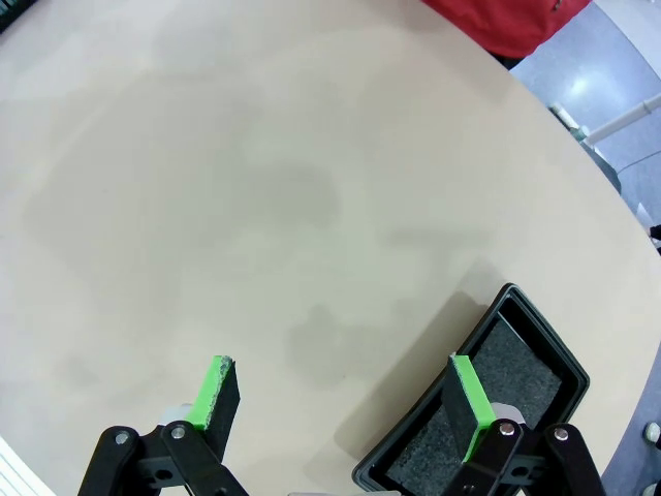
[INFO] the spot at (493, 184) camera range: 31 centimeters
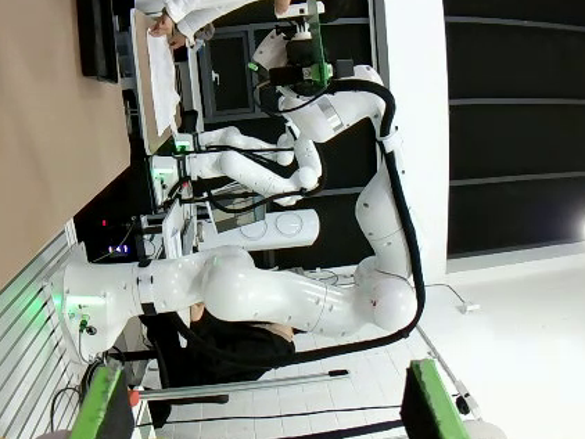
[INFO] the spot at (154, 216) camera range: 209 centimeters
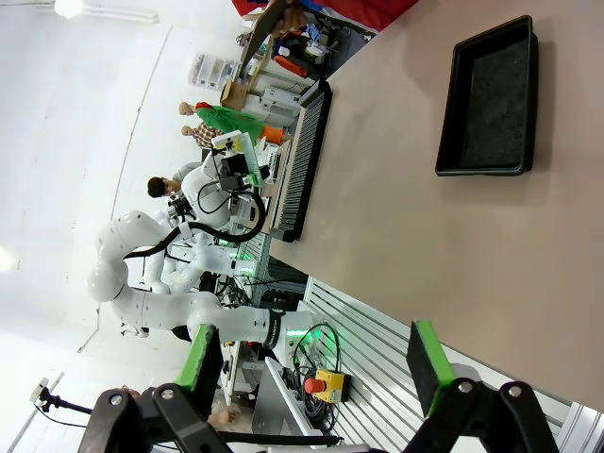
[INFO] the spot at (571, 216) camera range: 23 centimeters
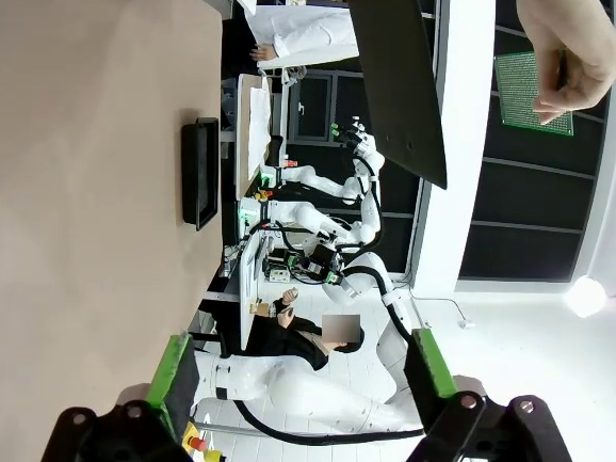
[INFO] the spot at (507, 222) camera range: 486 centimeters
